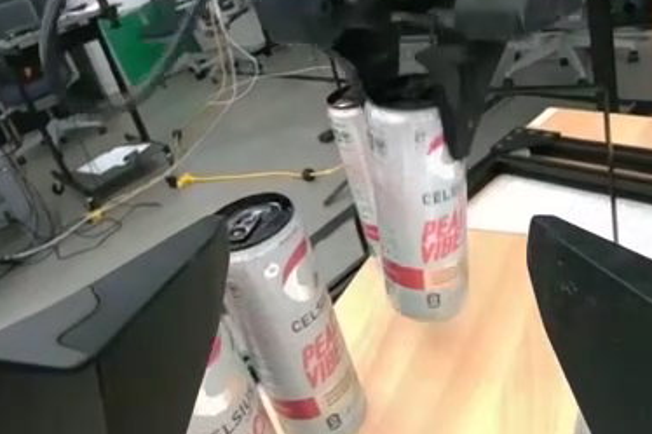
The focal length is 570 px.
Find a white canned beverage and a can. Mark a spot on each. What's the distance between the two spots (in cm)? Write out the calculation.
White canned beverage: at (276, 293), depth: about 29.9 cm
Can: at (230, 420), depth: about 26.2 cm
Difference in the image plane: about 5.3 cm
Depth difference = 29.9 - 26.2 = 3.7 cm
Total distance = sqrt(difference in the image plane^2 + depth difference^2) = sqrt(5.3^2 + 3.7^2) = 6.5 cm
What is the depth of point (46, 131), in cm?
330.7
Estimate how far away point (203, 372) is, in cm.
9.1
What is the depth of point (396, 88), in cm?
33.3
